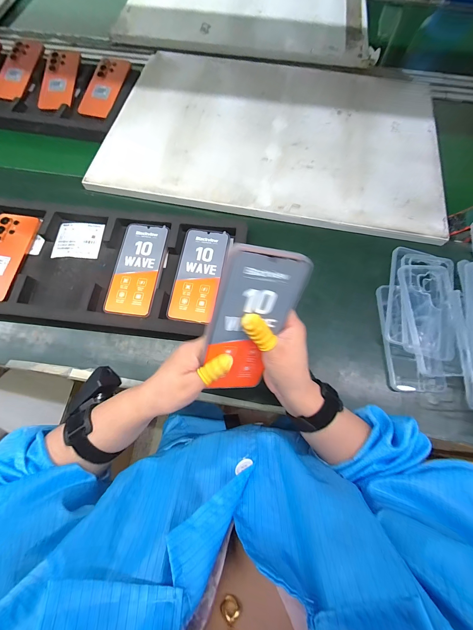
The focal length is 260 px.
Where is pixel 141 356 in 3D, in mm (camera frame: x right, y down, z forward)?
(-152, 67, 414)

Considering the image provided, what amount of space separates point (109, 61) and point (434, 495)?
97.8 cm

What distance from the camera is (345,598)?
6.21 inches

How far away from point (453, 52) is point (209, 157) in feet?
3.475

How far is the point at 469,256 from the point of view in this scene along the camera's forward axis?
18.33 inches

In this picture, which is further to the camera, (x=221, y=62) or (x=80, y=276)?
(x=221, y=62)

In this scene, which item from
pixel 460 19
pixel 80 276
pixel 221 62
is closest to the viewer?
pixel 80 276

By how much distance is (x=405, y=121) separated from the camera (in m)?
0.564

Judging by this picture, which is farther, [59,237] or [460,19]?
[460,19]

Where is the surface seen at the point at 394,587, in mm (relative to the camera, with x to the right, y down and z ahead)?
(93, 161, 152)

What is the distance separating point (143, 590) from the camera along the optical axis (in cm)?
15.7

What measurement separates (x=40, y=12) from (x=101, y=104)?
2.071 ft

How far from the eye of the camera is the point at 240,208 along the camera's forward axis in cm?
48.7

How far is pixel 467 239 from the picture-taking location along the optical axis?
0.474 metres

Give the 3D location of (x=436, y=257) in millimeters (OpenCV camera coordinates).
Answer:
(338, -98, 436)

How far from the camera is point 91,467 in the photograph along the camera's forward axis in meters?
0.282

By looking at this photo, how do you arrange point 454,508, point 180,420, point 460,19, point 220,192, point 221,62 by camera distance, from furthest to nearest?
point 460,19 > point 221,62 > point 180,420 > point 220,192 > point 454,508

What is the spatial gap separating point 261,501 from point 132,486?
0.406 feet

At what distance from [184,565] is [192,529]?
0.067 feet

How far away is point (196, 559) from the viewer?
17.6 centimetres

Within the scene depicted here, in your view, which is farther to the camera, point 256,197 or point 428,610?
point 256,197

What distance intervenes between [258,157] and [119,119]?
32.7 cm

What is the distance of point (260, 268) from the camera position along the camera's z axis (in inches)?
8.82
